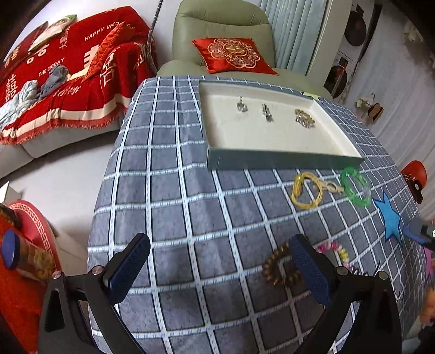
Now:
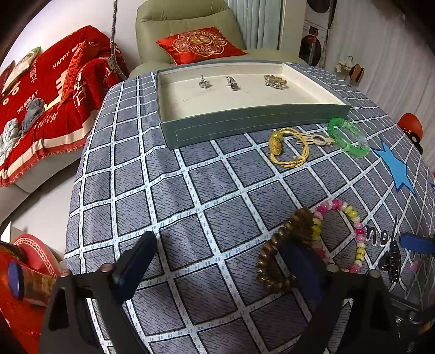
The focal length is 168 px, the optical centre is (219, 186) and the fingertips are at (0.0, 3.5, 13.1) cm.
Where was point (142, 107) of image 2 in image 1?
[180, 114]
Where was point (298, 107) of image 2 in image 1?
[322, 156]
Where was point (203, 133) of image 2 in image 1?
[241, 163]
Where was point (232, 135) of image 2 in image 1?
[262, 168]
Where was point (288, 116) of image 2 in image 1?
[312, 162]
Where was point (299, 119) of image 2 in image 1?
[319, 163]
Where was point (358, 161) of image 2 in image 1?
[358, 210]
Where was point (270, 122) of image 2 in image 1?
[295, 163]
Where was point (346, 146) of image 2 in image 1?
[352, 196]
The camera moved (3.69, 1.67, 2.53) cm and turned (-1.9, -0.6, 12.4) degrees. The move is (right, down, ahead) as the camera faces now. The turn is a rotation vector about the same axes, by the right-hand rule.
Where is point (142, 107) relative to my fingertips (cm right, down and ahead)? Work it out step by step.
In image 1: (180, 114)
Lens distortion: too large to triangulate
Depth by eye: about 22.8 cm
Right of the camera: about -12.3 cm
Down from the camera: about -12.7 cm
From the fingertips = (right, down, depth) - fingertips = (-12.3, -12.7, 22.8) - (0.0, 3.5, 13.1) = (-12.3, -16.2, 9.7) cm
Between the fingers? no
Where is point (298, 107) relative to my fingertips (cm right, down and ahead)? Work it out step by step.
In image 1: (322, 156)
Lens distortion: too large to triangulate
Depth by eye: about 16.9 cm
Right of the camera: about 9.4 cm
Down from the camera: about -9.3 cm
From the fingertips = (right, down, depth) - fingertips = (9.4, -9.3, 16.9) - (0.0, 3.5, 13.1) = (9.4, -12.8, 3.8) cm
Between the fingers? no
